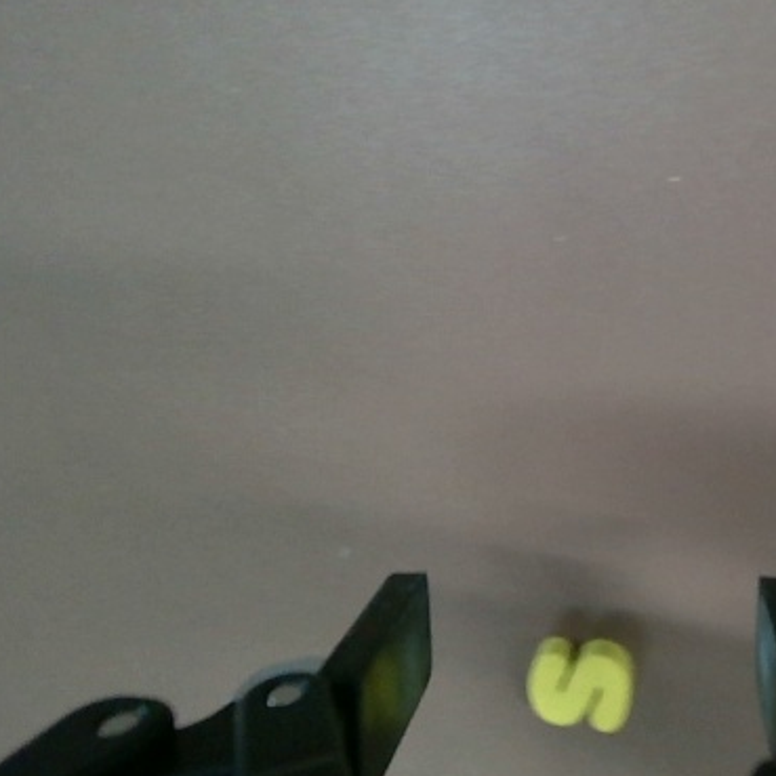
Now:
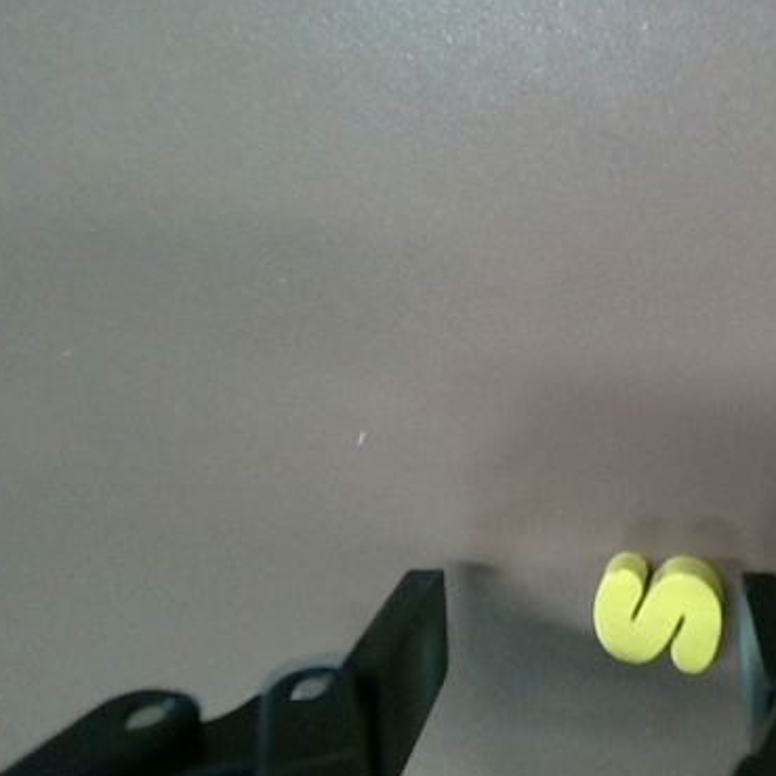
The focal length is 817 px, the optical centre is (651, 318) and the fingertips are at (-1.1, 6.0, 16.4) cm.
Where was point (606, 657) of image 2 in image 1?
[540, 719]
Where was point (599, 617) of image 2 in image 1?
[530, 684]
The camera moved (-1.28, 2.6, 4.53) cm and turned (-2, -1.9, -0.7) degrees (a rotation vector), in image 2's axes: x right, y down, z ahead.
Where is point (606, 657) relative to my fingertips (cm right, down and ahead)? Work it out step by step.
In image 1: (540, 719)
Lens distortion: small
With the camera's turn undone = (540, 719) rotated by (2, 1.9, 0.7) degrees = (564, 681)
Parallax in x = 564 - 606 = -42 px
Pixels from centre = 564 - 651 = -87 px
Depth = (focal length * move right - pixels from centre * move ahead) / parallax = (817 * (-1.28) - (-87) * 4.53) / (-42) = (-1045.76 - (-394.11)) / (-42) = -651.65 / (-42) = 15.5 cm
Right of the camera = (x - centre x) * depth / focal length = (606 - 651) * 15.5 / 817 = -0.9 cm
Down from the camera = (y - centre y) * depth / focal length = (657 - 318) * 15.5 / 817 = 6.4 cm
Offset = (right, down, depth) - fingertips = (-0.9, 6.4, 15.5) - (-1.1, 6.0, 16.4) = (0.2, 0.4, -0.9) cm
If I closed now, would that point be between the fingertips? yes
